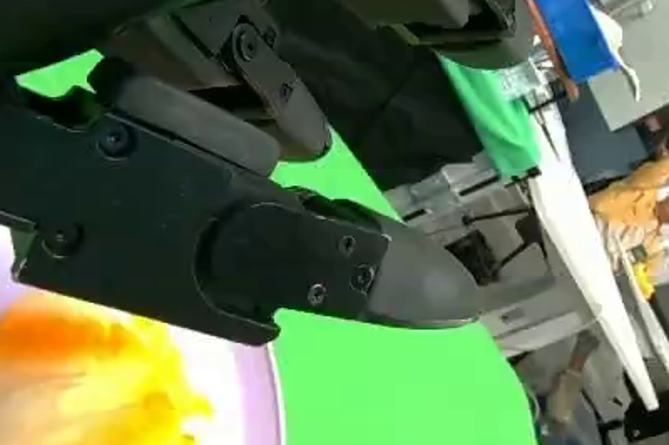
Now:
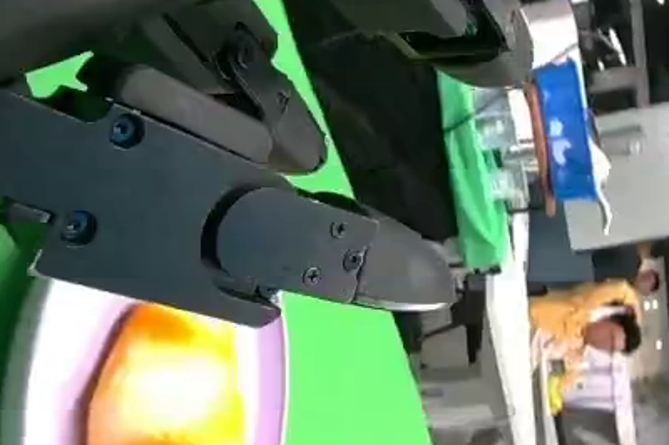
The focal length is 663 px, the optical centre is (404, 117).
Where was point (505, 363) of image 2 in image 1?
[575, 264]
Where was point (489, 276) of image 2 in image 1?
[530, 181]
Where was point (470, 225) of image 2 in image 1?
[493, 135]
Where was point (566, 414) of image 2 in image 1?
[660, 296]
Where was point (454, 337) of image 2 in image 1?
[528, 255]
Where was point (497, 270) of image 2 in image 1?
[536, 172]
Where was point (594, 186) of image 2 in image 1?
[611, 55]
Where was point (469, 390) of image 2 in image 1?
[548, 301]
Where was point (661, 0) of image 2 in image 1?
out of view
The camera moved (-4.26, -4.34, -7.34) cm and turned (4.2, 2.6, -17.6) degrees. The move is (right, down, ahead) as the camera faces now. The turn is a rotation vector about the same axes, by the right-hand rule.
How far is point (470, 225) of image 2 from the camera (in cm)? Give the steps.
In image 1: (493, 135)
Lens distortion: small
With the camera's turn undone = (493, 135) rotated by (-4.2, -2.6, 17.6) degrees = (446, 204)
Parallax in x = 446 - 470 = -24 px
Pixels from centre = 446 - 404 = 42 px
Depth = (focal length * move right - pixels from centre * move ahead) / parallax = (663 * (-4.26) - 42 * (-7.34)) / (-24) = (-2824.38 - (-308.28)) / (-24) = -2516.1 / (-24) = 104.8 cm
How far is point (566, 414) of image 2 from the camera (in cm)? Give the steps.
In image 1: (660, 296)
Lens distortion: small
With the camera's turn undone = (660, 296) rotated by (-4.2, -2.6, 17.6) degrees = (559, 412)
Parallax in x = 559 - 566 = -7 px, too small to triangulate
Estimated depth ~ 249.1 cm
